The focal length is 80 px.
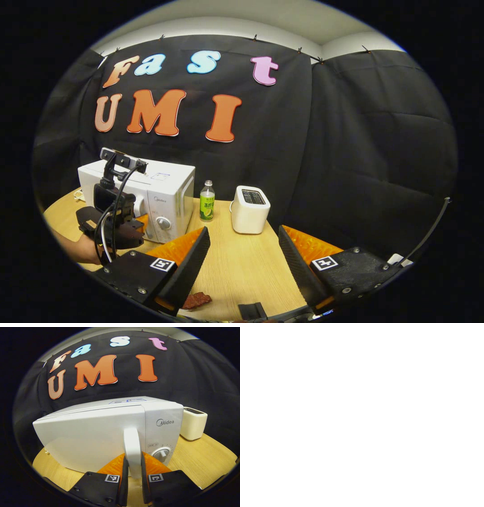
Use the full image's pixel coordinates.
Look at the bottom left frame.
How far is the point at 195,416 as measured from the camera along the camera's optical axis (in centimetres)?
22.5

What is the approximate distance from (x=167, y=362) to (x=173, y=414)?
692mm

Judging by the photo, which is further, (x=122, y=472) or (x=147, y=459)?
(x=147, y=459)

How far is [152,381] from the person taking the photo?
19.86 inches

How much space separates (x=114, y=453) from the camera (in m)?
0.133

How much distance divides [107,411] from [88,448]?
0.300 ft

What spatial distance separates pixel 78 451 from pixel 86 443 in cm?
4.6

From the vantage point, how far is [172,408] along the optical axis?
0.104m

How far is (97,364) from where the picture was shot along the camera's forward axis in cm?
46.9

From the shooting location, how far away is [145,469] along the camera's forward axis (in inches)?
2.88

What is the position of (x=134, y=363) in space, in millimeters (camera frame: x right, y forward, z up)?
(88, 460, 450)

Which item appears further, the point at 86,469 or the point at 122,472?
the point at 86,469

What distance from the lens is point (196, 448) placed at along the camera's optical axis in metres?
0.205

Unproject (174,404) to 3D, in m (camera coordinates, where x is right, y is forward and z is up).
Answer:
(0.090, 0.110, 0.024)

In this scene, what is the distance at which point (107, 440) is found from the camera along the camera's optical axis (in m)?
0.124

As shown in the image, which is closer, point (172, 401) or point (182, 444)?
point (182, 444)

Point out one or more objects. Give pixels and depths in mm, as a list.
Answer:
- round dial (161, 452): 122 mm
- white microwave oven (92, 434): 123 mm
- cream toaster (193, 423): 235 mm

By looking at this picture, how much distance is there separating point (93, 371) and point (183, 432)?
28.90 inches
